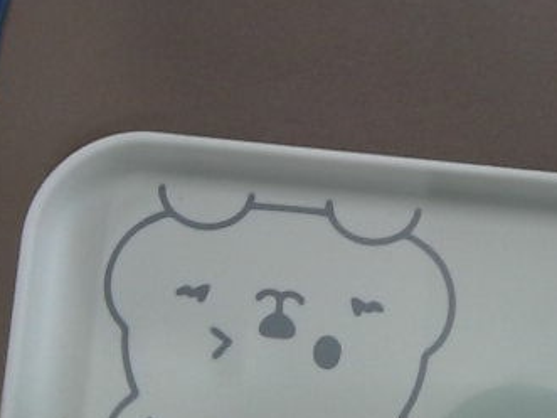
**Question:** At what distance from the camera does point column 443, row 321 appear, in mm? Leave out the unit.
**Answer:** 229

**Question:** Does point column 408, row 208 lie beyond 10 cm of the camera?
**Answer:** Yep

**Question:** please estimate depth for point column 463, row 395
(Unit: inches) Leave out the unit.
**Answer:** 9.0

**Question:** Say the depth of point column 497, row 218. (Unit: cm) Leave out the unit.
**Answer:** 22.8

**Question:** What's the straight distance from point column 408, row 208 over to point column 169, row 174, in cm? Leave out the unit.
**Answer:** 7.1

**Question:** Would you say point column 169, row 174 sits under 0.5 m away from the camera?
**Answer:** Yep

